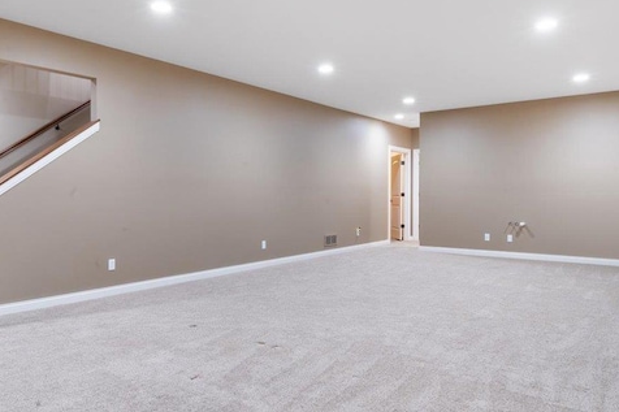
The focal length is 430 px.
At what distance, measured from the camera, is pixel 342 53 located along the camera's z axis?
464cm

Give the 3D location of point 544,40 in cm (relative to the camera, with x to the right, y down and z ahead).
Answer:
(232, -164, 427)

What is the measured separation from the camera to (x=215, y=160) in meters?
5.42

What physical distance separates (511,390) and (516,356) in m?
0.54

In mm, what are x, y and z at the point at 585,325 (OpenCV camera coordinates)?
(2146, 927, 3456)

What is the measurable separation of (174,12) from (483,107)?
18.8ft

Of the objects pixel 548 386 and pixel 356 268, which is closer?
pixel 548 386

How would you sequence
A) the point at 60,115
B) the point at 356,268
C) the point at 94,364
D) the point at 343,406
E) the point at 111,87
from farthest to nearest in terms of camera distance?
the point at 356,268
the point at 60,115
the point at 111,87
the point at 94,364
the point at 343,406

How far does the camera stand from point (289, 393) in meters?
2.22

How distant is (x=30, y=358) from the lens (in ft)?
8.62

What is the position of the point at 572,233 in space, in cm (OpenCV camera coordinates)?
(399, 40, 667)

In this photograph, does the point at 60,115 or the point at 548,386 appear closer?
the point at 548,386

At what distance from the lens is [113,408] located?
2.02 meters

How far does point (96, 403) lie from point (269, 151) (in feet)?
14.9

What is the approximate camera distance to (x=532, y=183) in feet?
22.9

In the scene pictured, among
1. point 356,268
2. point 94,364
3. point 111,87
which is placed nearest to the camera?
point 94,364

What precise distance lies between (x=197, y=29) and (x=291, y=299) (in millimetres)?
2734

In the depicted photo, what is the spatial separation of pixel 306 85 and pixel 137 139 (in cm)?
252

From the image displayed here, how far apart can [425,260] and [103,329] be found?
4938 mm

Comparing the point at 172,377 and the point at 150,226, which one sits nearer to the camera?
the point at 172,377

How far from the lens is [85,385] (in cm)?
226

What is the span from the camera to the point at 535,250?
6.98 metres

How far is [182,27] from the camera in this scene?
384 centimetres
